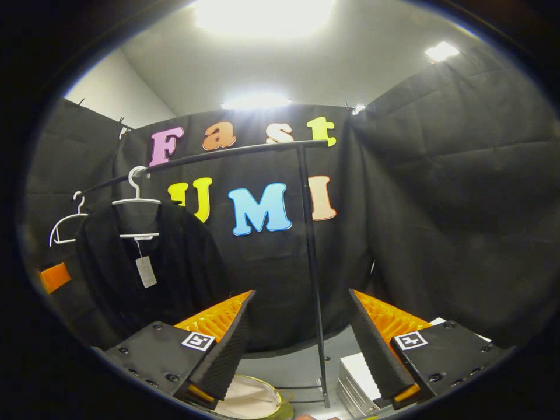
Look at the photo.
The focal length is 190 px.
[request] Given the spot at (171, 134) and the spot at (173, 269), return the one farther from the camera. Reply in plain English.
[reply] The spot at (171, 134) is farther.
[request] depth from camera for the spot at (431, 119)
I need it in inches. Reply in plain English.
[reply] It's 17.4 inches away.
[request] Find the depth of the spot at (196, 142). I need it in inches. Reply in plain English.
[reply] Roughly 44.2 inches.
